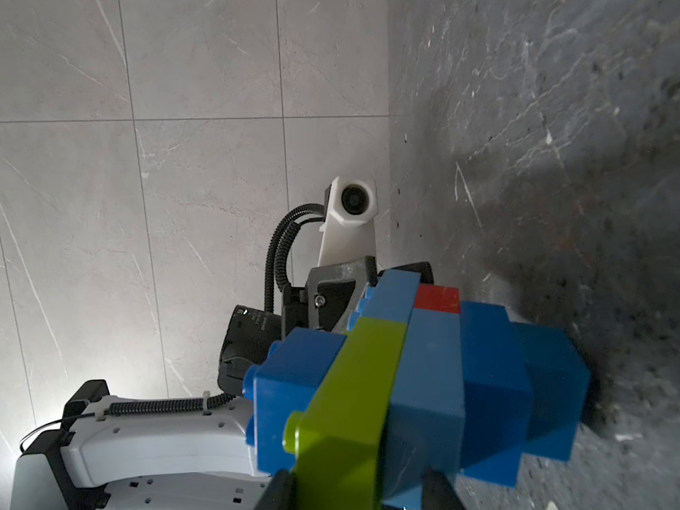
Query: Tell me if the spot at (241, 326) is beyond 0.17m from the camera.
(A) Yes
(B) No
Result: A
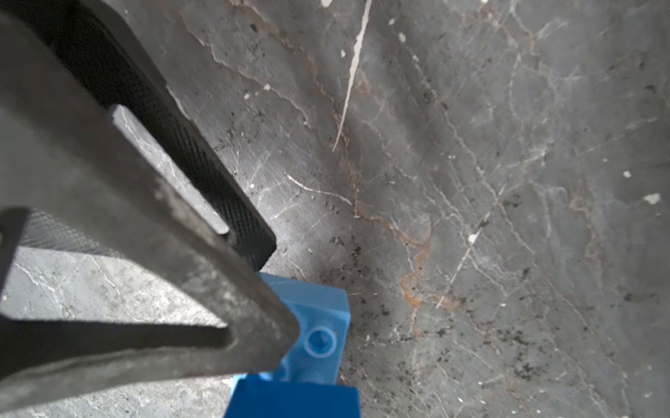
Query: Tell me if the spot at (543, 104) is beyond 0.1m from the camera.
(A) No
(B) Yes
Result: B
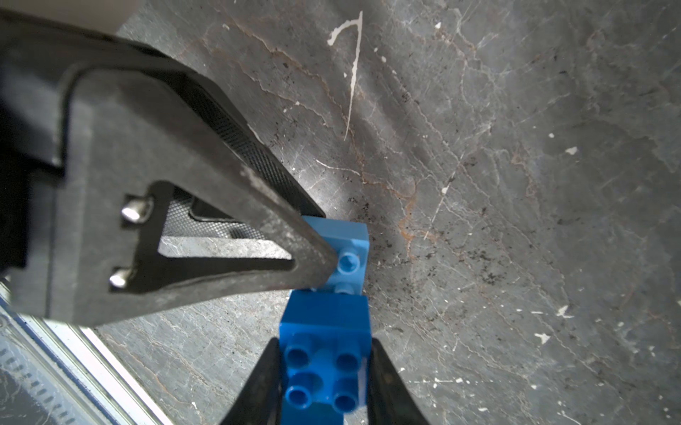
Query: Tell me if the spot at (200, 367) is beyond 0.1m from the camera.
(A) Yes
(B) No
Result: A
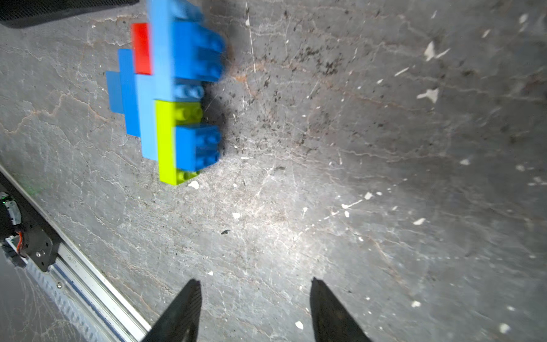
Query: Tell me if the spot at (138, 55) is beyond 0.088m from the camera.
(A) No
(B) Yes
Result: B
